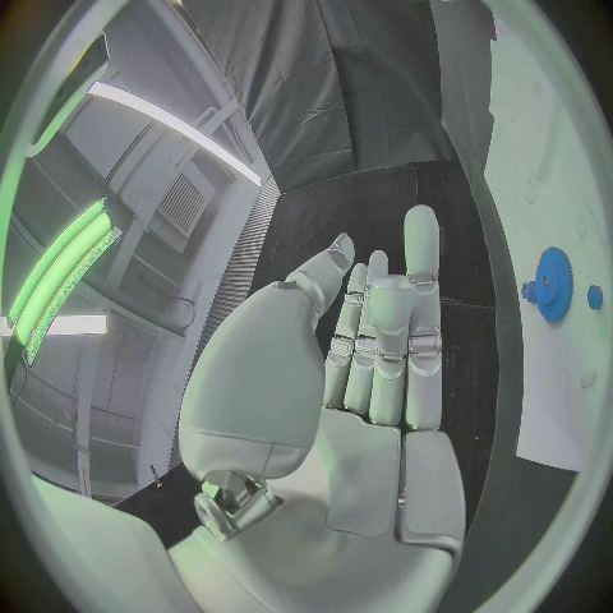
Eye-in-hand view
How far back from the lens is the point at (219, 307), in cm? Around 119.2cm
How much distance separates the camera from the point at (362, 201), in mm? Around 908mm
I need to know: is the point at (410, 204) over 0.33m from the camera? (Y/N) Y
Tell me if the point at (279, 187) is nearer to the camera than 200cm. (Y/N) Y
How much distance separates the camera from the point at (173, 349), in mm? Around 1281mm
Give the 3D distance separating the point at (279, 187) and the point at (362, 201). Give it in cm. Around 71.5cm
